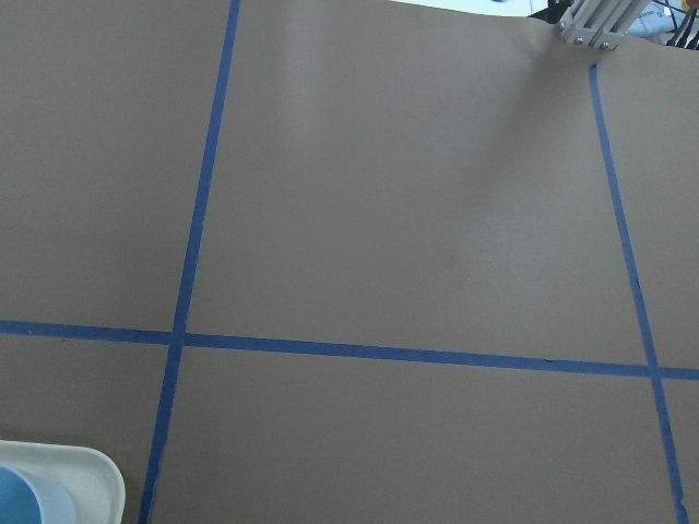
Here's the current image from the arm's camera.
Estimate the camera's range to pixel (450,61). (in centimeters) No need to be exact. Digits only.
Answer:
54
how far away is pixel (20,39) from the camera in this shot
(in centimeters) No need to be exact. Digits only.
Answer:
47
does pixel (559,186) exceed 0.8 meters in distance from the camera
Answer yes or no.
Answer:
No.
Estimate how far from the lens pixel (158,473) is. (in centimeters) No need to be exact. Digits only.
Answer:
35
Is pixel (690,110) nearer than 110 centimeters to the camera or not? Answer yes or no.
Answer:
Yes.
